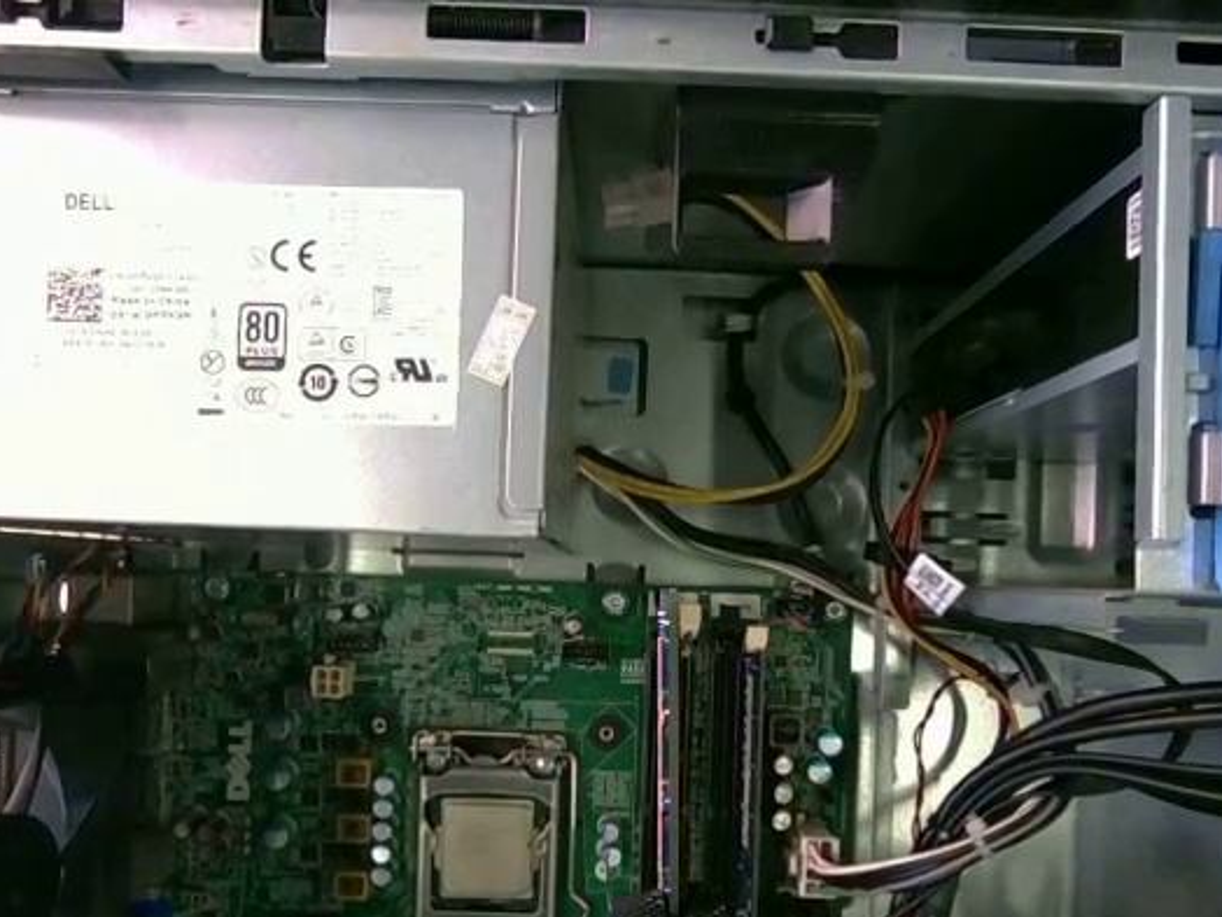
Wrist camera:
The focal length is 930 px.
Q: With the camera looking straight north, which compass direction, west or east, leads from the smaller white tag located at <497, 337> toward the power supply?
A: west
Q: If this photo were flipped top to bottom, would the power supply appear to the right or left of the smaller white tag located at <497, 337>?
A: left
